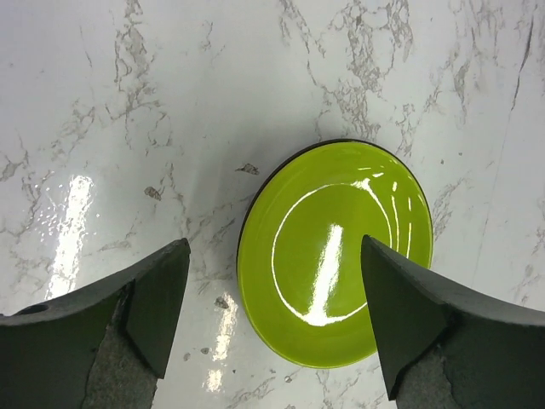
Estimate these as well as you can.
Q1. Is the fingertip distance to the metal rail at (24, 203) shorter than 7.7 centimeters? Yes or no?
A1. No metal rail visible

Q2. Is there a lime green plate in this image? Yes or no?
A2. Yes

